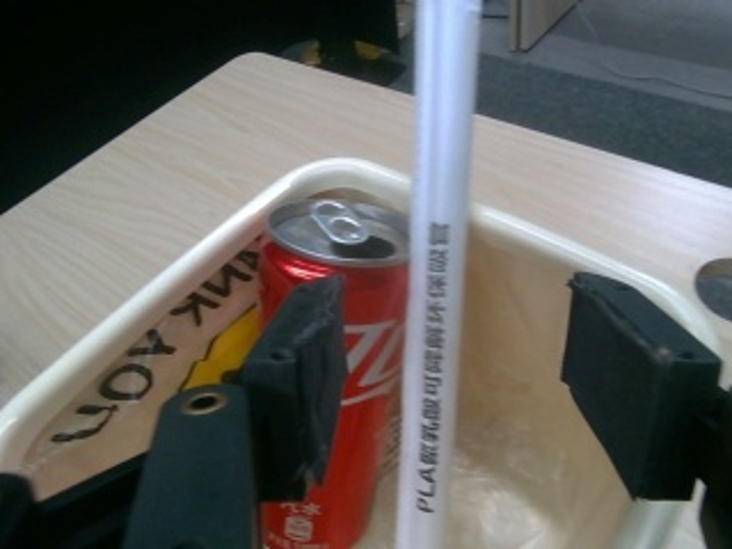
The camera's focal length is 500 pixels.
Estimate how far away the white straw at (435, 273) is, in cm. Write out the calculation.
True span ≈ 1.6 cm
Edge pixels: (411, 273), (464, 275)
Span in the image = √((464 − 411)² + (275 − 273)²) = 53 px
Depth = focal length × true span / span in the image = 500 × 1.6 / 53 = 15.1 cm
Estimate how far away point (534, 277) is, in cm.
16.0
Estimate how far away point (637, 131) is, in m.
1.33
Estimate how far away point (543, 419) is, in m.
0.22
